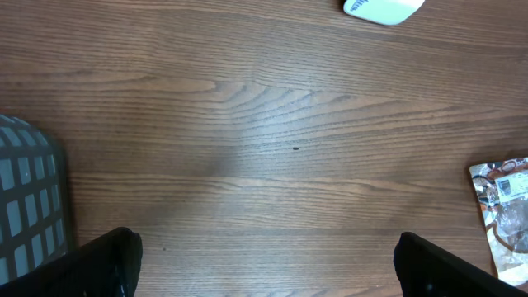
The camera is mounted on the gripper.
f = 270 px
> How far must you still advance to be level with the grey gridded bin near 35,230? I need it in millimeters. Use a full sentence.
Projected onto the approach axis, the distance from the fingertips to the grey gridded bin near 35,230 comes to 105 mm.
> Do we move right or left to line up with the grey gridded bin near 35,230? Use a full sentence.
The grey gridded bin near 35,230 is positioned to the gripper's left.
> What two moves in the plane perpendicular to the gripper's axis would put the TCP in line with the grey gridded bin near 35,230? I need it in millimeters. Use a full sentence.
The sideways and vertical offset from the gripper's axis to the grey gridded bin near 35,230 is 200 mm to the left and 93 mm down.
